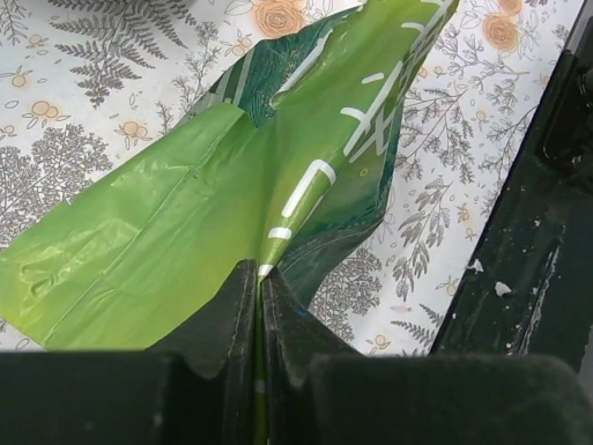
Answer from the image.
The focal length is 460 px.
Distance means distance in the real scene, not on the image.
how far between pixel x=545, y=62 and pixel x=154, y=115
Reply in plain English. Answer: Measured point to point, pixel x=545, y=62 and pixel x=154, y=115 are 37.4 centimetres apart.
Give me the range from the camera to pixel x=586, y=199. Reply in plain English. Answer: Relative to the camera, pixel x=586, y=199 sits at a depth of 42.6 centimetres.
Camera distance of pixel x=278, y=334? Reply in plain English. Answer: Looking through the camera, pixel x=278, y=334 is about 8.7 centimetres away.
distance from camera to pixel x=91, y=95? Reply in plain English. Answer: From the viewpoint of this photo, pixel x=91, y=95 is 30.5 centimetres away.
